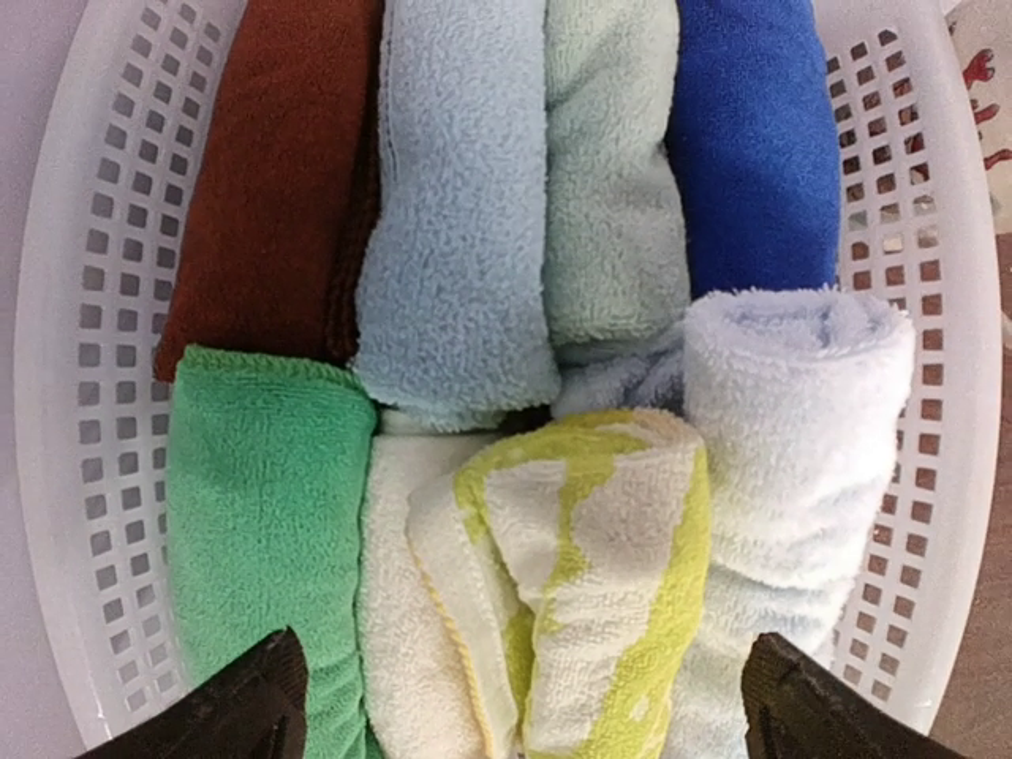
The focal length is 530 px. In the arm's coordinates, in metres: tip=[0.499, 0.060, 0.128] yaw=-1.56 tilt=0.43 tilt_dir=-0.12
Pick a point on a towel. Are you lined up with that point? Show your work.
Towel: pixel (269, 438)
Where the gripper would land: (516, 602)
Error right in the image ≈ -0.065 m
Error up in the image ≈ 0.042 m
Image right, in the arm's axes = (cos(yaw), sin(yaw)) = (cos(-1.56), sin(-1.56)) = (0.011, -1.000)
Image up, in the arm's axes = (-sin(yaw), cos(yaw)) = (1.000, 0.011)
Move = error right × image right + error up × image up = -0.065 × (0.011, -1.000) + 0.042 × (1.000, 0.011) = (0.041, 0.065) m
Target = tip + move = (0.499, 0.060) + (0.041, 0.065) = (0.540, 0.125) m
Distance to move = √(0.041² + 0.065²) = 0.077 m
Lined up (within 0.02 m)? 0.077 ≥ 0.02, so no
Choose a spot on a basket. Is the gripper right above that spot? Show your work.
Basket: pixel (135, 95)
Where the gripper would land: (516, 602)
Error right in the image ≈ -0.115 m
Error up in the image ≈ 0.142 m
Image right, in the arm's axes = (cos(yaw), sin(yaw)) = (cos(-1.56), sin(-1.56)) = (0.011, -1.000)
Image up, in the arm's axes = (-sin(yaw), cos(yaw)) = (1.000, 0.011)
Move = error right × image right + error up × image up = -0.115 × (0.011, -1.000) + 0.142 × (1.000, 0.011) = (0.141, 0.117) m
Target = tip + move = (0.499, 0.060) + (0.141, 0.117) = (0.640, 0.177) m
Distance to move = √(0.141² + 0.117²) = 0.183 m
Lined up (within 0.02 m)? 0.183 ≥ 0.02, so no
